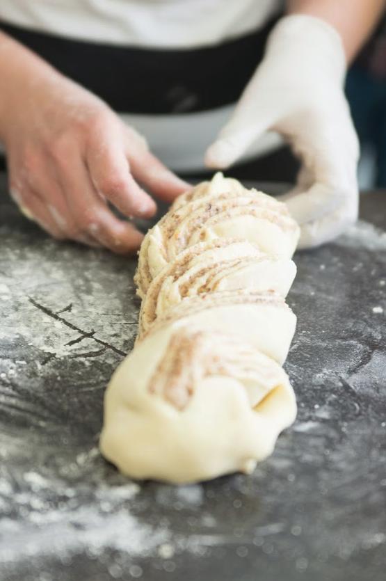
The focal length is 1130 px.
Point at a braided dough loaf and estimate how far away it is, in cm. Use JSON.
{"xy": [206, 339], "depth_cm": 59.0}
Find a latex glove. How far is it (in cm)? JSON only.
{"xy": [304, 124], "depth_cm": 81.0}
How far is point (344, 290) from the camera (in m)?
0.758
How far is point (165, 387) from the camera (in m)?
0.577
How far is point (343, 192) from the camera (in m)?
0.798
